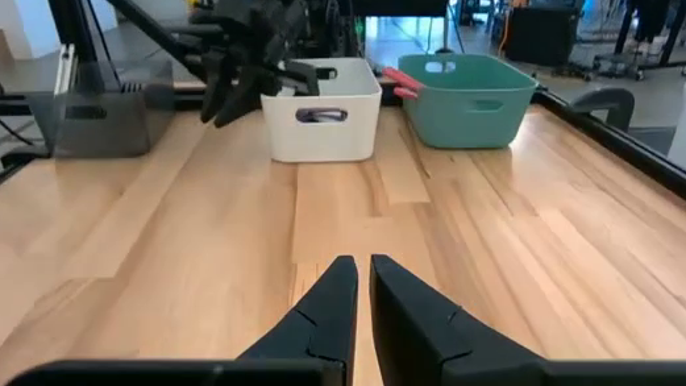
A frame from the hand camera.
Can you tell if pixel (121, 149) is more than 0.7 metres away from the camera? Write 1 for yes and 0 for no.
0

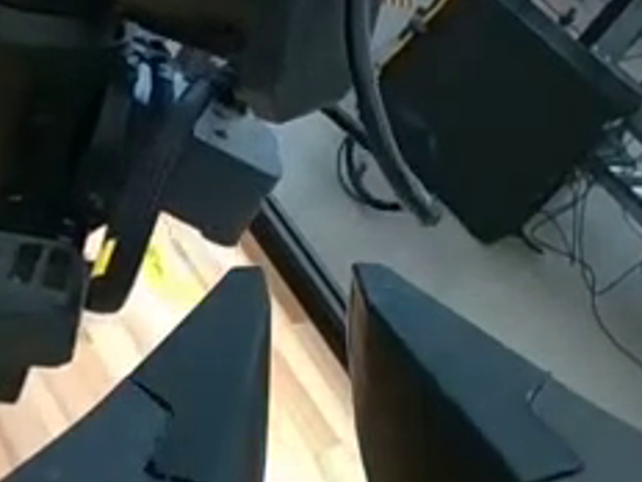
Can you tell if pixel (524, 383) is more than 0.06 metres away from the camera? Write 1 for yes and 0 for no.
1

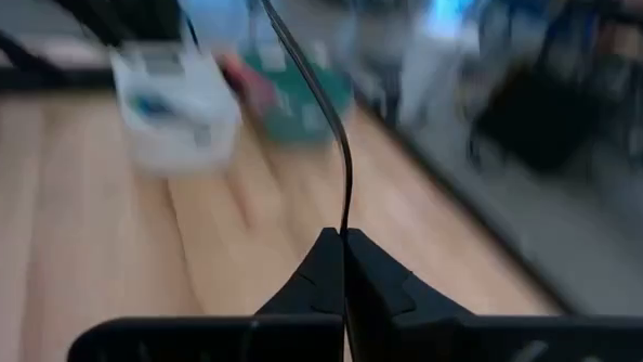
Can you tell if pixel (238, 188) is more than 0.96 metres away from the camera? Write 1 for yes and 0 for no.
0

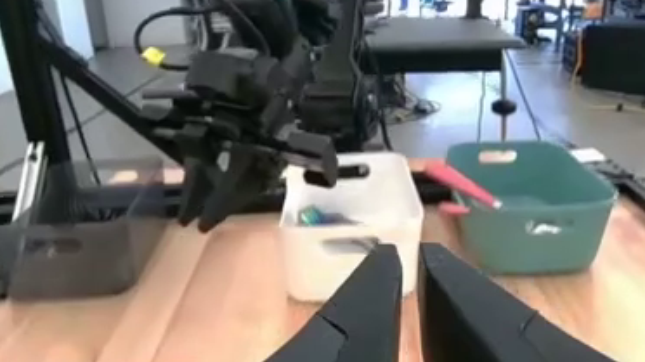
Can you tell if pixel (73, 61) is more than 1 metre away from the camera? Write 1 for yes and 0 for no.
0

